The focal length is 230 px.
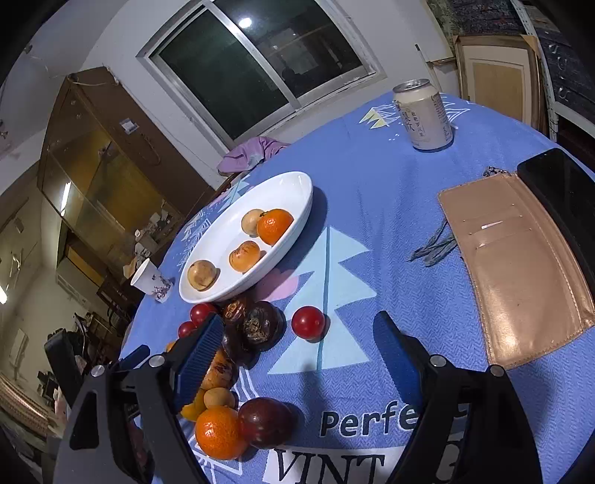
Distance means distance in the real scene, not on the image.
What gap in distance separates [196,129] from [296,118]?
25.84 inches

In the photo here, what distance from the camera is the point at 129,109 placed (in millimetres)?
956

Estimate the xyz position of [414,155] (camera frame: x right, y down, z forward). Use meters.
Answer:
(0.155, -0.132, 0.259)

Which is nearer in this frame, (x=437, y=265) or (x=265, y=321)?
(x=437, y=265)

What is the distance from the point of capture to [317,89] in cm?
115.4

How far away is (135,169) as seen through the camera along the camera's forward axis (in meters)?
0.977

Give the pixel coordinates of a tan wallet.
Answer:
(521,268)

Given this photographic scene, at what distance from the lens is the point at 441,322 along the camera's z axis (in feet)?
0.410

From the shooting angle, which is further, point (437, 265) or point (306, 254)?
point (306, 254)

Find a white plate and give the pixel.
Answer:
(283, 190)

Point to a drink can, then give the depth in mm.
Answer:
(424, 115), 208 mm

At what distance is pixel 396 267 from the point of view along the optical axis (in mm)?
174

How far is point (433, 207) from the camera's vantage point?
0.620 feet

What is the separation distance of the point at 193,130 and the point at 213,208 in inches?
39.56

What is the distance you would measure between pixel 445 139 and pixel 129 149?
141.4cm

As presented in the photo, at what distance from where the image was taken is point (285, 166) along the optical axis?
19.71 inches

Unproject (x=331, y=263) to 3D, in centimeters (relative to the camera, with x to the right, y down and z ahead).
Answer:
(3.2, 1.0, 22.3)

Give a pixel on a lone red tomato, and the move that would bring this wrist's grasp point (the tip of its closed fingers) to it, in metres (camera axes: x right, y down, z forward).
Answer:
(308,322), offset (0.006, 0.015, 0.039)

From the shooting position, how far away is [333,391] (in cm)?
13.7

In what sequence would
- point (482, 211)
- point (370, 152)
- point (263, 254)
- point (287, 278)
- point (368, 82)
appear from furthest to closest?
point (368, 82) → point (370, 152) → point (263, 254) → point (287, 278) → point (482, 211)

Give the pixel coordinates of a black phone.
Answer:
(565, 194)

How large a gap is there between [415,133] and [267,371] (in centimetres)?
31.6
